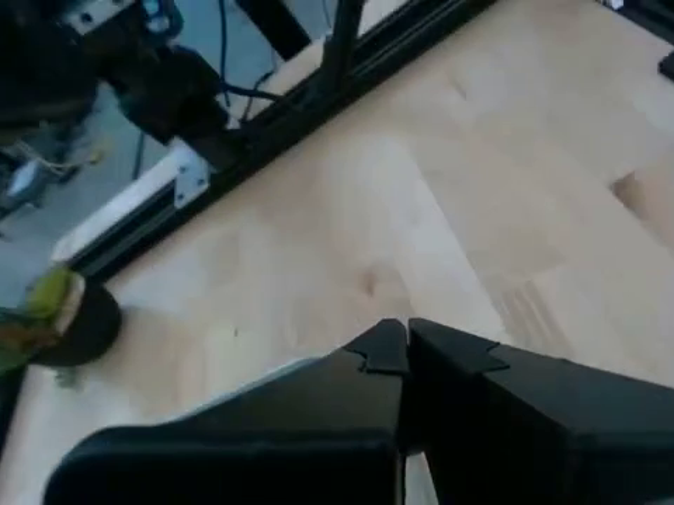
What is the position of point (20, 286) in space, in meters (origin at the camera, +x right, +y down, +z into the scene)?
(-1.993, 0.218, 2.930)

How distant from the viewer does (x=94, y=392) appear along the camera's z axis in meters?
0.452

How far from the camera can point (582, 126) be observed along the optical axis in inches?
11.47

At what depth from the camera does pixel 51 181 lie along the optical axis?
11.825 feet

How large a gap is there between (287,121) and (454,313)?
0.949 ft

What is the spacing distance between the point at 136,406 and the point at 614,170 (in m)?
0.413

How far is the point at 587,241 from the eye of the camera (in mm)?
251

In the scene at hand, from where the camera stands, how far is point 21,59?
8.26 inches

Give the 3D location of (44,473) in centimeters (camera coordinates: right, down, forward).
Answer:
(-27.3, 20.7, 43.1)

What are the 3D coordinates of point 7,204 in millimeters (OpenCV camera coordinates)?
(-2538, -373, 3599)

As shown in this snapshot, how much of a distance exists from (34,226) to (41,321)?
348.4cm

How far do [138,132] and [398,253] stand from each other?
10.804 ft

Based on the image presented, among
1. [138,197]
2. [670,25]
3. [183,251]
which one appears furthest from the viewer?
[138,197]

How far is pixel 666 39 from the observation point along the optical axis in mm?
287

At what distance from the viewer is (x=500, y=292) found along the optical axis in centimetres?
26.6

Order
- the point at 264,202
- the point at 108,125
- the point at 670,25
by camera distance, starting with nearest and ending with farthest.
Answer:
the point at 670,25, the point at 264,202, the point at 108,125

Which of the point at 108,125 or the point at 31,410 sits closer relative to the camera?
the point at 31,410

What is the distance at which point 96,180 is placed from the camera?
3.159m

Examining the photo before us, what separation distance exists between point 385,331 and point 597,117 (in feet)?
0.902

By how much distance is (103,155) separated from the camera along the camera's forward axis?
334.0cm

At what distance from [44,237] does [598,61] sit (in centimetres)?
356.1

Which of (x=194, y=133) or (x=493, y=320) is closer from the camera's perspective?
(x=493, y=320)

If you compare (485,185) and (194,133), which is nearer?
(485,185)
